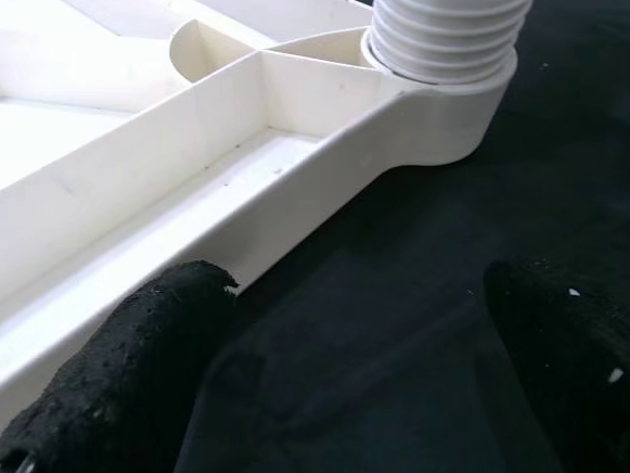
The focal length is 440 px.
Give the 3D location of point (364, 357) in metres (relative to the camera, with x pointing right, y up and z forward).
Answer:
(0.015, -0.037, 0.134)

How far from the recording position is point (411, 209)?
0.173 metres

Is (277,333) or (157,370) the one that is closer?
(157,370)

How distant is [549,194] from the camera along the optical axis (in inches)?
6.89

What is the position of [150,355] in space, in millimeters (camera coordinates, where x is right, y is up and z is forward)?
(-24, -17, 65)

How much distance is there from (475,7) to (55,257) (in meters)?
0.164

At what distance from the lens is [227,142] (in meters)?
0.192

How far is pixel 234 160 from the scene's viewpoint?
19.4cm

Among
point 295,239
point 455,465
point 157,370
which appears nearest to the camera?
point 157,370

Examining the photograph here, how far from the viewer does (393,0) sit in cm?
14.2

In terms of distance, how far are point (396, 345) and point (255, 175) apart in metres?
0.094

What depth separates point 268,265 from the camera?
150 mm

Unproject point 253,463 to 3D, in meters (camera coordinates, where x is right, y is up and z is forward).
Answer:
(-0.016, -0.059, 0.115)

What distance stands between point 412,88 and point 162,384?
128 mm

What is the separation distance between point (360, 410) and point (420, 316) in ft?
0.119

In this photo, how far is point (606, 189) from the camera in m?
0.174

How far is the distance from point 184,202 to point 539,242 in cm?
13.8

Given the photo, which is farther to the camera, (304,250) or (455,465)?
(304,250)

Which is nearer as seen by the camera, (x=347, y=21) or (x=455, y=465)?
(x=455, y=465)

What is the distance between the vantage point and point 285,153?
196 mm

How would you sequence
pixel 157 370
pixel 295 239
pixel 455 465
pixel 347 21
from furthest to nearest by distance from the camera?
pixel 347 21 > pixel 295 239 > pixel 455 465 > pixel 157 370

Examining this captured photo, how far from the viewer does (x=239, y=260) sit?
0.131 meters
